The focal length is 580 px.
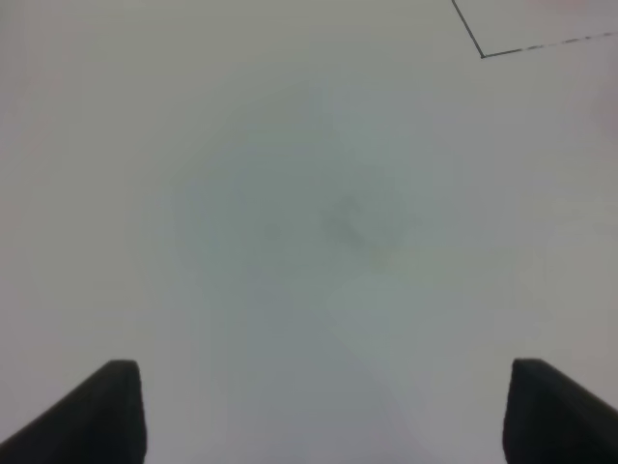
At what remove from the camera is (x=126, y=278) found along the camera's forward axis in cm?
39.9

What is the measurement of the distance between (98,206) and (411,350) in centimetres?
25.1

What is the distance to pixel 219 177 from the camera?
0.447m

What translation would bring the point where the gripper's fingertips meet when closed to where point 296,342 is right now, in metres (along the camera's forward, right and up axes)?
(0.240, -0.014, -0.036)

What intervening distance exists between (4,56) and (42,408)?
357 millimetres

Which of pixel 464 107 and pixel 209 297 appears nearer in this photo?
pixel 209 297

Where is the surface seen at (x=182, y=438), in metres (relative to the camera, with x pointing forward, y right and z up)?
(0.335, -0.075, -0.115)

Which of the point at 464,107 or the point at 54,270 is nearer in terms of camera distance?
the point at 54,270

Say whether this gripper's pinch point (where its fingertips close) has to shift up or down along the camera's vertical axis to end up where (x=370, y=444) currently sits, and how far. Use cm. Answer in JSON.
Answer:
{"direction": "down", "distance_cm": 8.5}

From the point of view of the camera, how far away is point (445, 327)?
36.3 centimetres

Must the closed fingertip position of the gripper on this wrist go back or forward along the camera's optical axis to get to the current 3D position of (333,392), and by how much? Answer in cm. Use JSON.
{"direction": "forward", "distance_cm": 22.0}

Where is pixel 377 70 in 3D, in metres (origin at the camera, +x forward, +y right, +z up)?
(0.507, 0.054, 0.143)

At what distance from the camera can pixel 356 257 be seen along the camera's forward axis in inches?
15.63

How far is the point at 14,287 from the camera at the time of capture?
40.1cm

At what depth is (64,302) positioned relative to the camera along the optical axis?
1.285 feet

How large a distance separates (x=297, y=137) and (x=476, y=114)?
0.470 ft

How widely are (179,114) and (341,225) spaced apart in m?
0.179

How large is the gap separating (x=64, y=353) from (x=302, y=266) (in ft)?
0.525

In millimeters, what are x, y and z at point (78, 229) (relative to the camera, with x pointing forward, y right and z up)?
(426, -170, 4)

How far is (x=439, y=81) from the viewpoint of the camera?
1.619 ft

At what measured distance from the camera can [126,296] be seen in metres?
0.391

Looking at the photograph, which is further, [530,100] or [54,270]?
[530,100]

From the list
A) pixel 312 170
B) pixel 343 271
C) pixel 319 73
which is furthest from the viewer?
pixel 319 73

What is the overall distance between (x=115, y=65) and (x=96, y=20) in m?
0.075

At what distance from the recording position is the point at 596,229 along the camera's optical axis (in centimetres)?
39.9

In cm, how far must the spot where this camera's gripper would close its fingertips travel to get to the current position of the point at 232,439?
23.1

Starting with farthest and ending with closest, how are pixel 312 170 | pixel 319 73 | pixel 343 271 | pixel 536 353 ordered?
pixel 319 73
pixel 312 170
pixel 343 271
pixel 536 353
